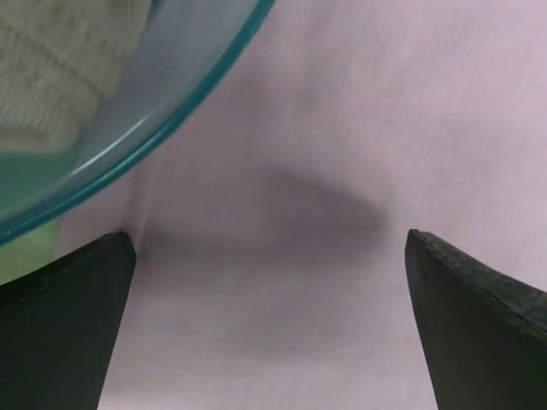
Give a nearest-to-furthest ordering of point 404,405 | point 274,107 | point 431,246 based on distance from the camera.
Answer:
point 431,246, point 274,107, point 404,405

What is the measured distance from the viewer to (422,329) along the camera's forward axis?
0.442 ft

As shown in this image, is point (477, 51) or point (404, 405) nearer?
point (477, 51)

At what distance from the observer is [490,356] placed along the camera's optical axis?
89 mm

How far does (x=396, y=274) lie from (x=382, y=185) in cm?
3.1

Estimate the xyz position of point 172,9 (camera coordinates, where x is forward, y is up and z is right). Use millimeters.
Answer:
(130, 51, -26)

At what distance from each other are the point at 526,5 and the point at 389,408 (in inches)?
5.52

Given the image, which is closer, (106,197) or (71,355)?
(71,355)

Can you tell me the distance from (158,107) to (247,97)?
0.083ft

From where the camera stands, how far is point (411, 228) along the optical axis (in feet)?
0.530

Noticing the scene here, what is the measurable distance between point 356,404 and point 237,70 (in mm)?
120

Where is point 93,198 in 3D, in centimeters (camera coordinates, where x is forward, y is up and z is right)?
(14.8, 0.2, -5.2)

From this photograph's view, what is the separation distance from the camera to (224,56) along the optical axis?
0.137 metres

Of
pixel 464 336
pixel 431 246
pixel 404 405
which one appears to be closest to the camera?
pixel 464 336

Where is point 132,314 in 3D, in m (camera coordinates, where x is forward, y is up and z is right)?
(0.159, -0.034, -0.044)

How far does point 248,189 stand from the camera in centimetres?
15.2

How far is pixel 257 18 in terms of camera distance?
13.6 cm

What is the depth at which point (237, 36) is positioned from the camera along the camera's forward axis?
13.7 centimetres

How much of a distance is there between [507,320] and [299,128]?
3.32 inches

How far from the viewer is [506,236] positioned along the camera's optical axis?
0.166m

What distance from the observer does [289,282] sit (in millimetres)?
162

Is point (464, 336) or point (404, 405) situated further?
point (404, 405)
